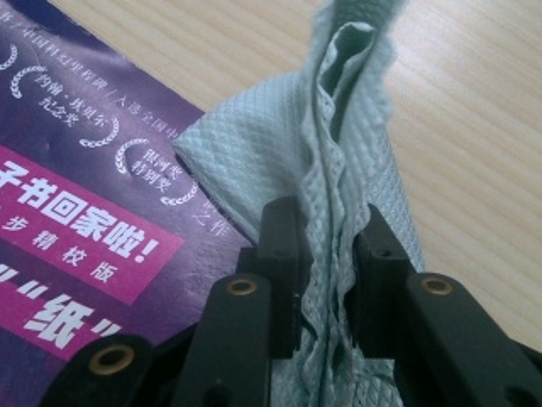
How far does the camera sit from the point at column 319, row 326? Answer in inches. 3.3 inches.
Judging from the image, how far is the point at column 148, row 19 from the point at column 442, row 43? Answer in inches. 5.3 inches.
What's the distance from my viewpoint to the point at column 442, row 43? Answer in inches. 6.8 inches.
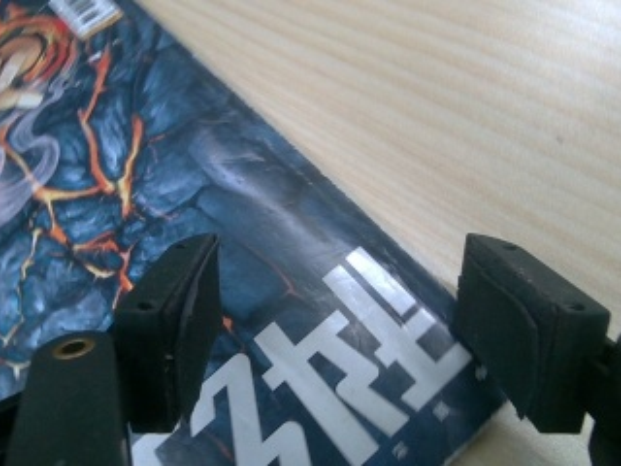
How far does the camera sit from the point at column 342, row 98? Answer in inches. 6.0 inches.
Judging from the image, how far is the point at column 262, row 158 from the point at column 0, row 385? Answer in inches. 3.9 inches.
What's the distance from my viewpoint to the point at column 229, row 404? Answer in inches. 4.1 inches.
